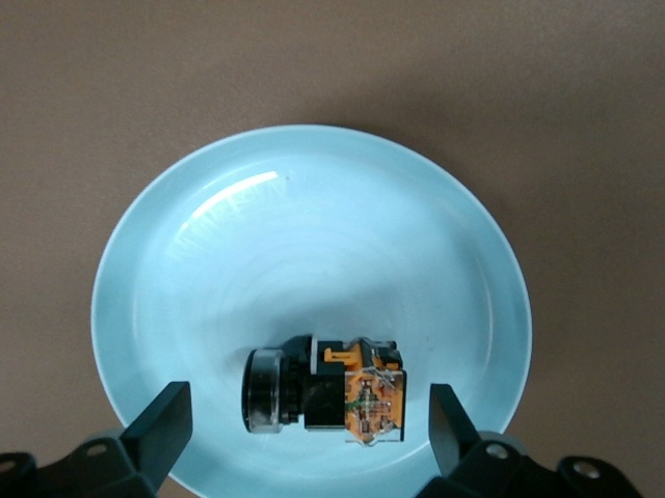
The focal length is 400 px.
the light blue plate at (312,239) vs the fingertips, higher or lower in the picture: Higher.
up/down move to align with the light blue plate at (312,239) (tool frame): Up by 67 mm.
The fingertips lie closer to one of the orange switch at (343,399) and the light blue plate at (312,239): the orange switch.
